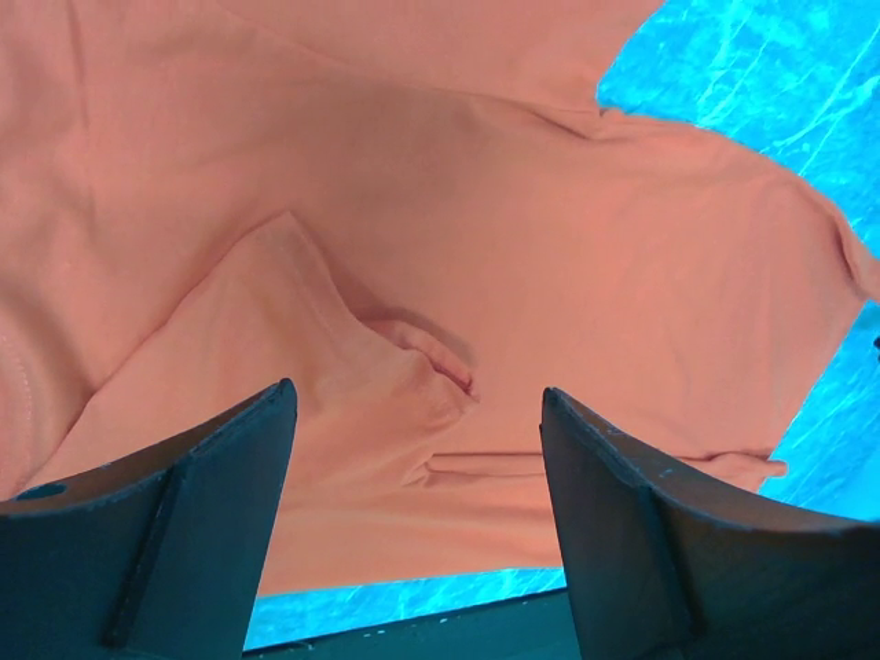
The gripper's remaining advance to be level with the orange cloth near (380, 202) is 121 millimetres.
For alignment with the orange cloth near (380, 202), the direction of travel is left.
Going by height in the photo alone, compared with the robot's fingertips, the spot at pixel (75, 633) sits lower.
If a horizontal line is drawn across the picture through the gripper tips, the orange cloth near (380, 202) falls above it.
